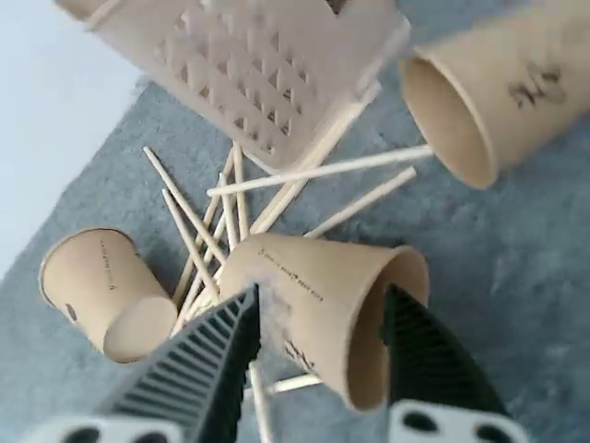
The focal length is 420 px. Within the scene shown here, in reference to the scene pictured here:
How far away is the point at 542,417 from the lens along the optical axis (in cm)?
17.1

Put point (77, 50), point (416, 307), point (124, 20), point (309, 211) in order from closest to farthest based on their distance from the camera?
point (416, 307) → point (124, 20) → point (309, 211) → point (77, 50)

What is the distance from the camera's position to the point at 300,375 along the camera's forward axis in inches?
8.60

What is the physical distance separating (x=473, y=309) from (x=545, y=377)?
0.04 metres

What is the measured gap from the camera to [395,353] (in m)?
0.10

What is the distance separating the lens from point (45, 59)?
39.8 cm

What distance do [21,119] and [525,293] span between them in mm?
455

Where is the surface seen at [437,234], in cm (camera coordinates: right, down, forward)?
(7.3, 0.7, 20.4)

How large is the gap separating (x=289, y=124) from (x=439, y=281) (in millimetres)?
124

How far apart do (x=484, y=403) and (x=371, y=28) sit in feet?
0.72

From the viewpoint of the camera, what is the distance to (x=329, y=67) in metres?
0.25

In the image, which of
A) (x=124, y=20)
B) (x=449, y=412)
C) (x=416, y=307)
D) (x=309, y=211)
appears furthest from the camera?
(x=309, y=211)

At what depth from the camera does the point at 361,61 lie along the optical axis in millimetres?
252

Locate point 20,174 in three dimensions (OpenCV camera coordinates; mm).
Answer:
(-284, -48, 450)

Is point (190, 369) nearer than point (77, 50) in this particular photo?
Yes

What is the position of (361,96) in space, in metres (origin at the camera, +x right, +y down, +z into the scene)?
(0.043, -0.071, 0.242)

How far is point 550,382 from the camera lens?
173 millimetres

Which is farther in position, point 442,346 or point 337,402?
point 337,402

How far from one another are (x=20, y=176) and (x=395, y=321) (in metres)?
0.47

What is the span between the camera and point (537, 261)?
0.18m

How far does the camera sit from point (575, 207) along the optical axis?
0.18m

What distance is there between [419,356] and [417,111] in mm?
151
